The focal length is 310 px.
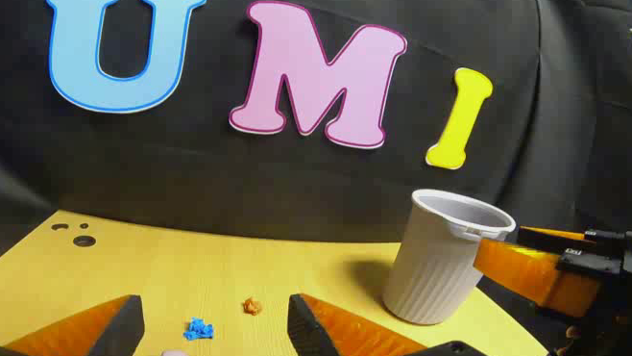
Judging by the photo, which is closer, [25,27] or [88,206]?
[25,27]

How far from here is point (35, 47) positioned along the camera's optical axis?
34.0 cm

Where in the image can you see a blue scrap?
(199, 329)

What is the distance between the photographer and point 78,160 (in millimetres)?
481

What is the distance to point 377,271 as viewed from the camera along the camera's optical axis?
2.291 ft

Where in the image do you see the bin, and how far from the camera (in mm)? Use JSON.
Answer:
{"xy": [441, 253], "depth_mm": 455}

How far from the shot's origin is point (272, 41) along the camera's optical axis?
0.496 meters

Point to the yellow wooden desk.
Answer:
(192, 266)

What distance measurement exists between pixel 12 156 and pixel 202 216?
0.471 metres

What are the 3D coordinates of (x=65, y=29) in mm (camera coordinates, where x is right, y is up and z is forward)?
(-417, 307, 346)

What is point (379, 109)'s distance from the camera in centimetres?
62.5

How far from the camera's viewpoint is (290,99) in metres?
0.559

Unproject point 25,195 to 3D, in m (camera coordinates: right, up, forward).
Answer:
(-0.645, -0.061, 0.465)

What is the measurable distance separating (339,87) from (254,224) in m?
0.385

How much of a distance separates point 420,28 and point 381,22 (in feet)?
0.342

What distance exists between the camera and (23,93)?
0.371m

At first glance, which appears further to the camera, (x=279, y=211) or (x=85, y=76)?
(x=279, y=211)

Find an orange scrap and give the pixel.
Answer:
[253, 307]

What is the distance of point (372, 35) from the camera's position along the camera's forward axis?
1.796 feet

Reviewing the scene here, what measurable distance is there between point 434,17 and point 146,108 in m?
0.660
